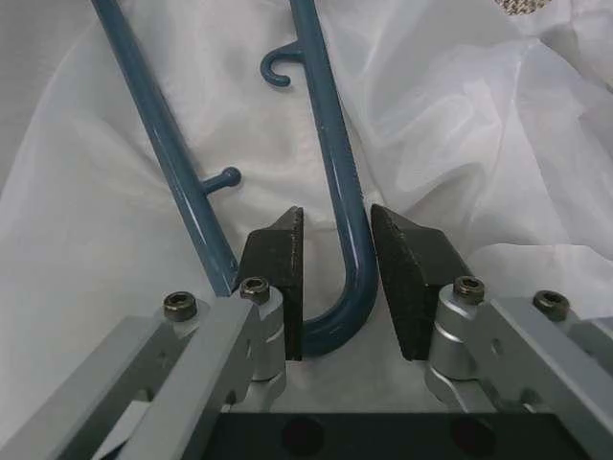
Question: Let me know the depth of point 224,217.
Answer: 16.2cm

